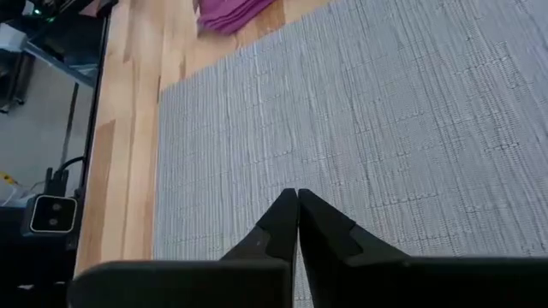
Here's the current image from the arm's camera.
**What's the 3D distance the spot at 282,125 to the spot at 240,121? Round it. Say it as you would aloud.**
Two inches

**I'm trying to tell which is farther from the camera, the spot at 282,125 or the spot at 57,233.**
The spot at 57,233

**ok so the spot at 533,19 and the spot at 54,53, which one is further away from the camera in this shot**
The spot at 54,53

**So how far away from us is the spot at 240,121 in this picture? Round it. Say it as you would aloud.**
Ten inches

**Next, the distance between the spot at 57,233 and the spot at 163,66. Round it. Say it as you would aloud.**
Ten inches

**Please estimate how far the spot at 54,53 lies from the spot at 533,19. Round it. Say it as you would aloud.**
Fifty-five inches

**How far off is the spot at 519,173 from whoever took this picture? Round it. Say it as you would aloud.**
Six inches

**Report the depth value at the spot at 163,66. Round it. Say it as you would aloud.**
Fourteen inches

